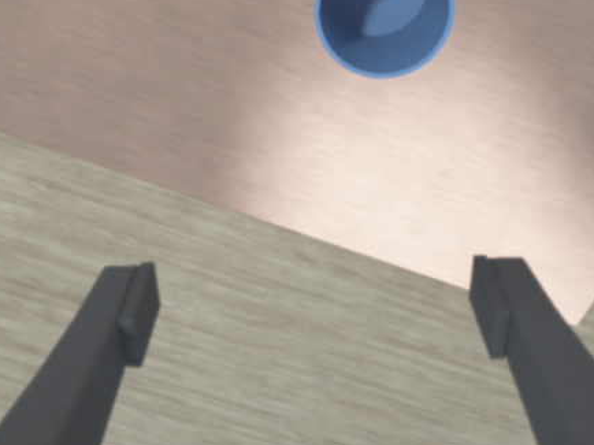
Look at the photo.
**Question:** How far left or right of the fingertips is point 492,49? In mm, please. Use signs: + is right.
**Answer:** 126

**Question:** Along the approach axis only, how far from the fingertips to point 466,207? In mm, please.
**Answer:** 324

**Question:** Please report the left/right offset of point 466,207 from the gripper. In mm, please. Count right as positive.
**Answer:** 121

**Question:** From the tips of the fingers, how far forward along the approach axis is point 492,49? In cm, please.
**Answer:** 32.7

